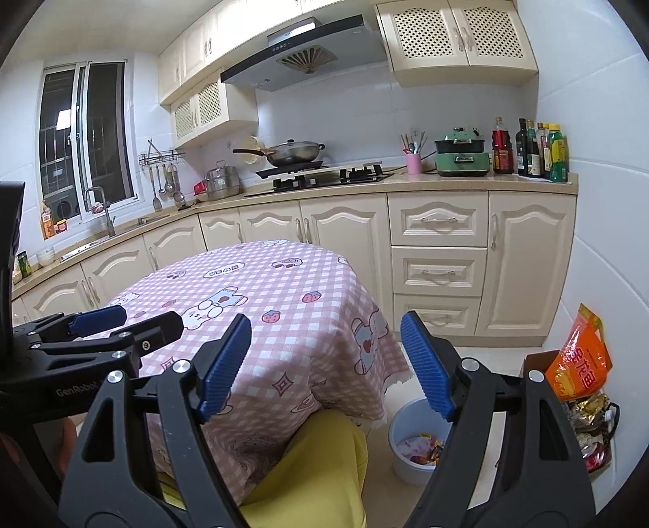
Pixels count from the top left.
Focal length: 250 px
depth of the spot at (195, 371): 0.07 meters
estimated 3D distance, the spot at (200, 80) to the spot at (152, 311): 1.87 meters
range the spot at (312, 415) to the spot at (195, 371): 0.38 meters
